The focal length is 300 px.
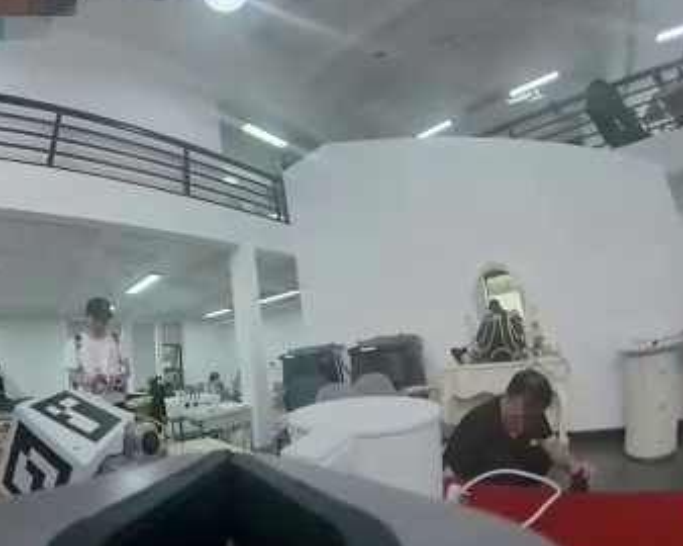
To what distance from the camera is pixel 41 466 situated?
0.327ft

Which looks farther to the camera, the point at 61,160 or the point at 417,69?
the point at 417,69

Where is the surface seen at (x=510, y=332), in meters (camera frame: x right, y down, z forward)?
(1.206, 0.388, 2.141)

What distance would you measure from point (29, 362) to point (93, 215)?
148.54 inches

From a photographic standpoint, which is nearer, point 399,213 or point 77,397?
point 77,397

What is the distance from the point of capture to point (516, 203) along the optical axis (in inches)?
99.04

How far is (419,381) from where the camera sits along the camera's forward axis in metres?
2.37

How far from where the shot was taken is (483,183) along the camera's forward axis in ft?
8.80

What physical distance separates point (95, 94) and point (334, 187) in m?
2.88

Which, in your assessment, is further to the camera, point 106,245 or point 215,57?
point 215,57

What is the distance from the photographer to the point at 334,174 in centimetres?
359.4

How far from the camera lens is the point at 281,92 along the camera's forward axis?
4.26 metres

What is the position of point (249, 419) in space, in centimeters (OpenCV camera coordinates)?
(-91.4, 156.5, 290.6)

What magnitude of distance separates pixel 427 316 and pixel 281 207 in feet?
7.51

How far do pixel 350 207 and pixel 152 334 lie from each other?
3.88 m

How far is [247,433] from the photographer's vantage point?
9.359 feet

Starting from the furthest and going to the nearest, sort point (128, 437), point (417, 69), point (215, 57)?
point (417, 69)
point (215, 57)
point (128, 437)

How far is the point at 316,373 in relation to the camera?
2680 millimetres

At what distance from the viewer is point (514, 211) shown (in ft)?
8.26

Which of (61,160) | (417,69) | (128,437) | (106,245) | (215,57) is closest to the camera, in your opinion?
(128,437)

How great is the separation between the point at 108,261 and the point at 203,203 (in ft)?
4.87

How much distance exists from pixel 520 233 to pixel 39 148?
4.22 metres

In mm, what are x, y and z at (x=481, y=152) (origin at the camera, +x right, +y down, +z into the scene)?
(1277, -1059, 2723)
